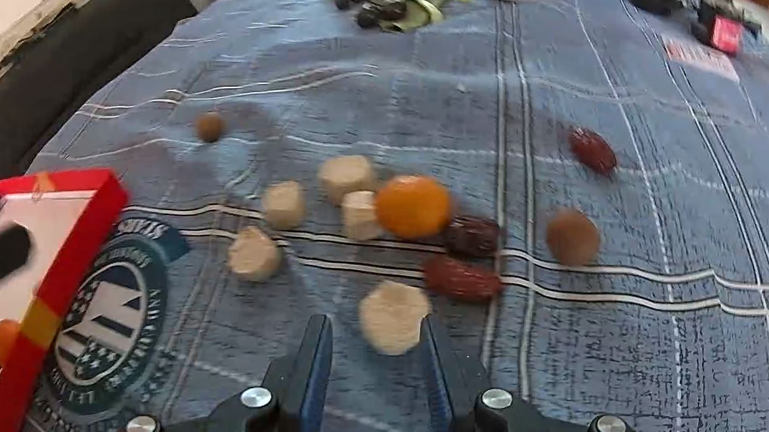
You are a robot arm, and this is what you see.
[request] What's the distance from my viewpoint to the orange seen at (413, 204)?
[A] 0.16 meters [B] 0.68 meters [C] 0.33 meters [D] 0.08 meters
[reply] A
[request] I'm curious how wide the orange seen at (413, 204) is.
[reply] 0.03 meters.
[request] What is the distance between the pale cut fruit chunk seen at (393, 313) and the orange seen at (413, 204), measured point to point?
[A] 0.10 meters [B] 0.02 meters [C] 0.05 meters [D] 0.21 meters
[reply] C
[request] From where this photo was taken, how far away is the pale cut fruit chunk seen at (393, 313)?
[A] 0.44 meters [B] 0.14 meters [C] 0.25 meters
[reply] B
